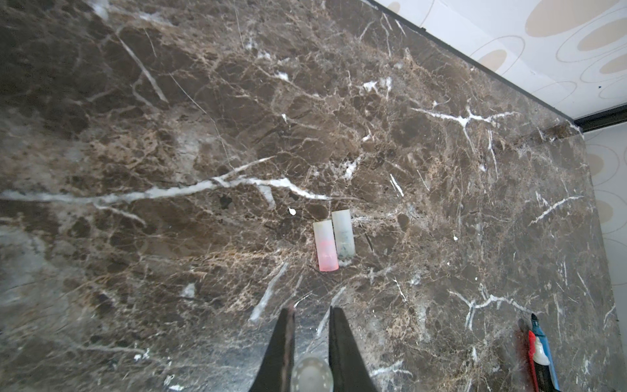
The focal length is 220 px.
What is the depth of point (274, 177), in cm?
16.9
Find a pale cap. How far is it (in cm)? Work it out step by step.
Pixel: (311, 374)
Edges: (293, 374), (332, 374)
Size in the image = 332 - 293 = 39 px
True size ~ 1.1 cm
Distance = focal length * true size / size in the image = 220 * 1.1 / 39 = 6.2 cm
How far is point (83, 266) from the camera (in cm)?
11.7
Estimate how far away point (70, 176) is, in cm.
11.9
